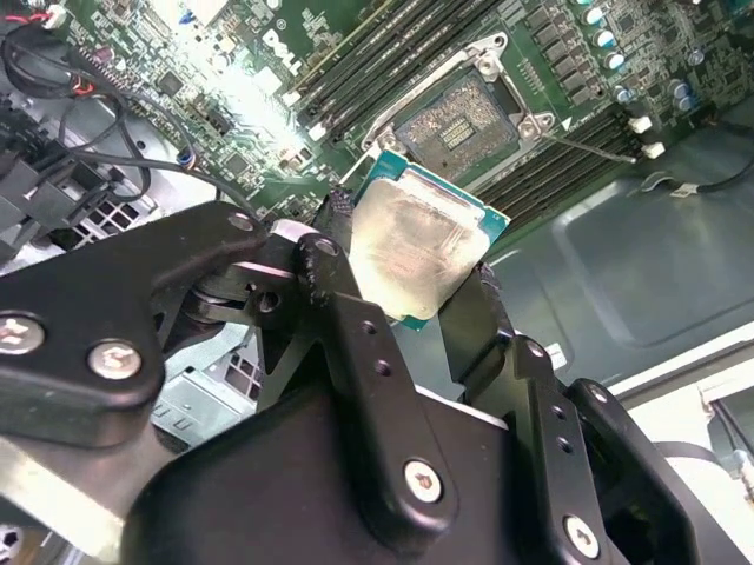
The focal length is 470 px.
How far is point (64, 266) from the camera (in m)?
0.07
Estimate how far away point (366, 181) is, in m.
0.13
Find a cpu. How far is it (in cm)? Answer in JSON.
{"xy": [418, 253], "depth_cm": 14.5}
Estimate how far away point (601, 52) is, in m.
0.26
